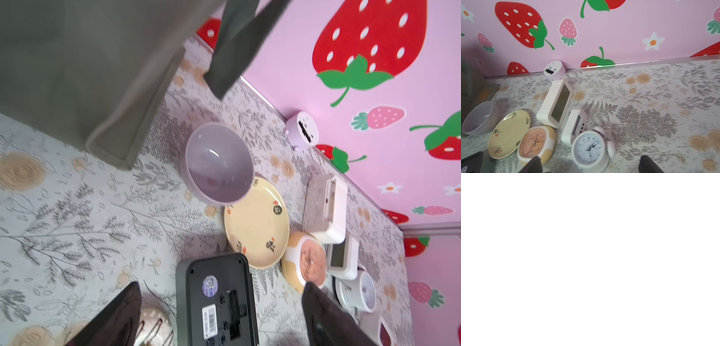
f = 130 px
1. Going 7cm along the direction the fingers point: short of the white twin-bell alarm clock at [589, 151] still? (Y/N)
Y
